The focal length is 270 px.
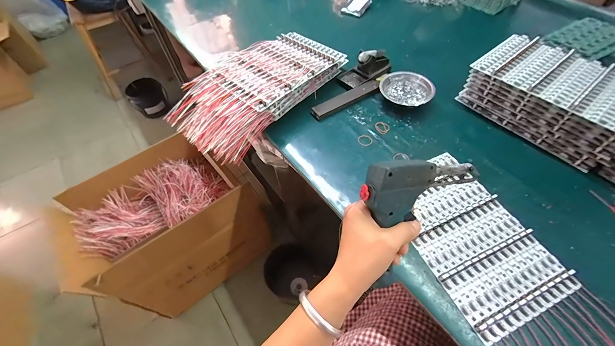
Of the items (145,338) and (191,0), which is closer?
(145,338)

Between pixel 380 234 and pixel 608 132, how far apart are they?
1.665ft

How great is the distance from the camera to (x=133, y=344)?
993 millimetres

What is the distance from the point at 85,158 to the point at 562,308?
2.056 m

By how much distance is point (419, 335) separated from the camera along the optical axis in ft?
1.601

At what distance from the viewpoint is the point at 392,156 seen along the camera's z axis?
579mm

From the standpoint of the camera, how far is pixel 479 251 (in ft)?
1.471

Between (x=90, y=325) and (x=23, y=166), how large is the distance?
1.196 metres

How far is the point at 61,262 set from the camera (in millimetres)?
751

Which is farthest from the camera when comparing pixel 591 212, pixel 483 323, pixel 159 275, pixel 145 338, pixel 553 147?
pixel 145 338

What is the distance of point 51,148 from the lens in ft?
5.395

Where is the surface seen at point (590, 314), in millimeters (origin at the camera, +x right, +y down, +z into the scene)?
(411, 206, 391)

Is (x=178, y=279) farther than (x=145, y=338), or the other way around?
(x=145, y=338)

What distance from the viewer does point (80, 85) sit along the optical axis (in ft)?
6.646

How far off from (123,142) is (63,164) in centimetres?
33.7

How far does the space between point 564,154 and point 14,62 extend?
121.52 inches

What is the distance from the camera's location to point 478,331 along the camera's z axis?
38.3 cm

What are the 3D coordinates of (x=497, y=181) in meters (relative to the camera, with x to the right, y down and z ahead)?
(0.371, 0.017, 0.527)

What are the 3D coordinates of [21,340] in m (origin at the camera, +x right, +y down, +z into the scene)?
(-1.006, 0.592, 0.948)

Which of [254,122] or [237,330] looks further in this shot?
[237,330]

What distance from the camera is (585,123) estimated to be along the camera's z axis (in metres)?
0.489

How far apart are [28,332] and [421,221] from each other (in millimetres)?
1388

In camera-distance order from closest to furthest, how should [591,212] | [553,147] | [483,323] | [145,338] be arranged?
[483,323]
[591,212]
[553,147]
[145,338]
